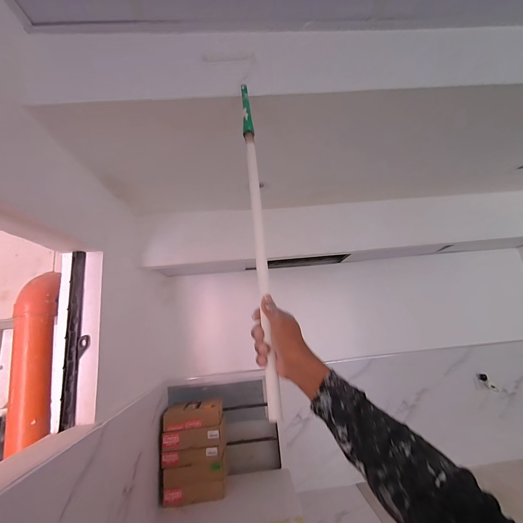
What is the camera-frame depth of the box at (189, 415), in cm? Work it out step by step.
Opposite edges: (162, 419), (222, 411)
Physical size across the line of sight ~ 30.7 cm
Size in the image = sqrt((222 - 162)**2 + (419 - 411)**2) = 61 px
Focal length ~ 270 px
Distance from the camera = focal length * physical size / size in the image = 270 * 30.7 / 61 = 135.9 cm
